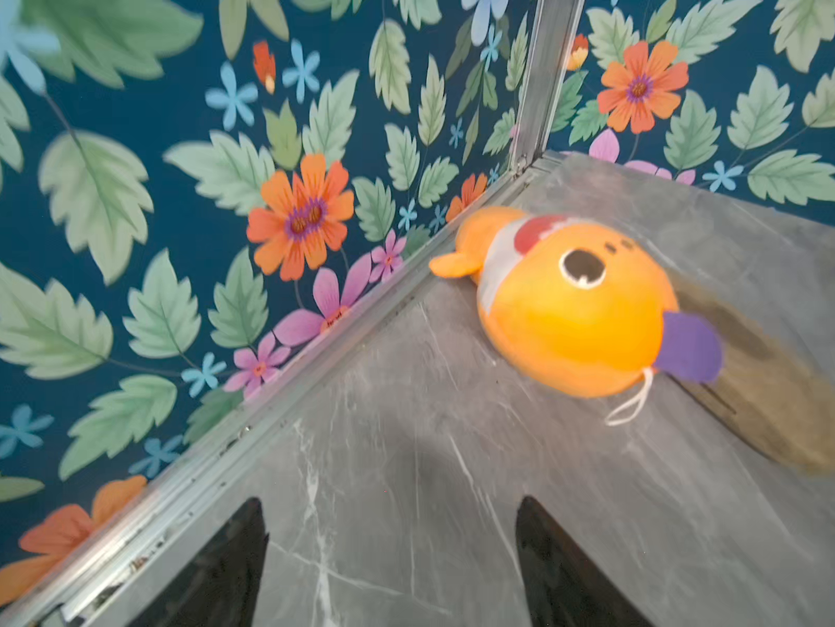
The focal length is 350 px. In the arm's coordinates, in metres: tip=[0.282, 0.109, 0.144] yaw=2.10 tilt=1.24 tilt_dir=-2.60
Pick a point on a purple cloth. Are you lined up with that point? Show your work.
Purple cloth: at (689, 358)
Spot straight below the gripper: (404, 594)
Offset right in the picture ≈ 0.151 m
Offset up in the picture ≈ 0.081 m
Picture right, in the arm's axes = (cos(yaw), sin(yaw)) = (cos(2.10), sin(2.10)) = (-0.505, 0.863)
Picture up, in the arm's axes = (-sin(yaw), cos(yaw)) = (-0.863, -0.505)
Move = offset right × picture right + offset up × picture up = 0.151 × (-0.505, 0.863) + 0.081 × (-0.863, -0.505) = (-0.146, 0.089) m
Target = tip + move = (0.282, 0.109) + (-0.146, 0.089) = (0.136, 0.198) m
Length of the move = √((-0.146)² + 0.089²) = 0.171 m
Lined up (within 0.02 m)? 0.171 ≥ 0.02, so no
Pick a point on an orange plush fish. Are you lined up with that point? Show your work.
Orange plush fish: at (585, 321)
Spot straight below the gripper: (404, 594)
Offset right in the picture ≈ 0.101 m
Offset up in the picture ≈ 0.099 m
Picture right, in the arm's axes = (cos(yaw), sin(yaw)) = (cos(2.10), sin(2.10)) = (-0.505, 0.863)
Picture up, in the arm's axes = (-sin(yaw), cos(yaw)) = (-0.863, -0.505)
Move = offset right × picture right + offset up × picture up = 0.101 × (-0.505, 0.863) + 0.099 × (-0.863, -0.505) = (-0.136, 0.037) m
Target = tip + move = (0.282, 0.109) + (-0.136, 0.037) = (0.146, 0.146) m
Length of the move = √((-0.136)² + 0.037²) = 0.141 m
Lined up (within 0.02 m)? 0.141 ≥ 0.02, so no
